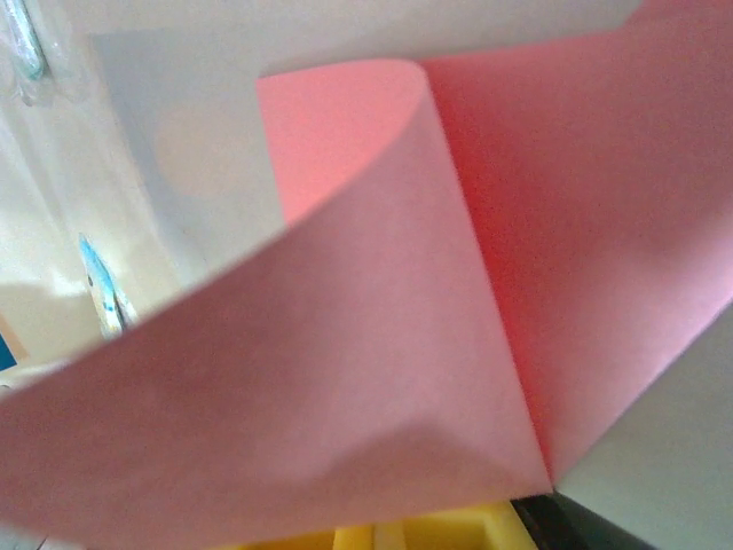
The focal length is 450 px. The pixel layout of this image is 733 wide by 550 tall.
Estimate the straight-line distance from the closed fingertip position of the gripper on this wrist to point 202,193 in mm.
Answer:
86

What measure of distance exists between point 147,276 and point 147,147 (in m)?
0.123

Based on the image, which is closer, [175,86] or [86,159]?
[175,86]

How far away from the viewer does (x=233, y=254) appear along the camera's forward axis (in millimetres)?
134

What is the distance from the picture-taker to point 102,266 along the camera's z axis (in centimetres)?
43.6

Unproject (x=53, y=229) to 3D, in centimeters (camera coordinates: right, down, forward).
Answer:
(-44.9, -6.6, 64.4)

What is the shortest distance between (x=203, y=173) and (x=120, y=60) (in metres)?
0.055

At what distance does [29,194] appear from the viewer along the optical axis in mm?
624

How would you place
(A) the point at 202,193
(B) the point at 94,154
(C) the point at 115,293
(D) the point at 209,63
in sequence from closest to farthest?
(D) the point at 209,63, (A) the point at 202,193, (B) the point at 94,154, (C) the point at 115,293

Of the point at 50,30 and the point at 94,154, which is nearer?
the point at 50,30

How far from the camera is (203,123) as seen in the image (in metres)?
0.113

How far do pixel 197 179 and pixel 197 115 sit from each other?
23 millimetres

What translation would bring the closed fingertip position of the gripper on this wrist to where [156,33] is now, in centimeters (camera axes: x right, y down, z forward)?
(-5.4, -9.5, 1.9)

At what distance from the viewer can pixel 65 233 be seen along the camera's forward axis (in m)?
0.651

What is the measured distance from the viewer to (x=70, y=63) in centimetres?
20.5

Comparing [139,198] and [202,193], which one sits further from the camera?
[139,198]

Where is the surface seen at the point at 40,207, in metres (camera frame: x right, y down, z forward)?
(-0.460, -0.095, 0.633)

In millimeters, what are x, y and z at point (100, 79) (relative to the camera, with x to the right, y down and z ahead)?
(-103, -76, 173)

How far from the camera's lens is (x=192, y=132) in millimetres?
120

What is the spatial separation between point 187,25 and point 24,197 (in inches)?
26.85

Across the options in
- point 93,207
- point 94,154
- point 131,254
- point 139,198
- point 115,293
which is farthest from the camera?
point 115,293

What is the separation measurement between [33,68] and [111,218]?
9.3cm

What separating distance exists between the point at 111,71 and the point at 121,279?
0.234 meters

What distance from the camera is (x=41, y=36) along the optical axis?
9.08 inches

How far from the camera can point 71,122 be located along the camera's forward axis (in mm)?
264
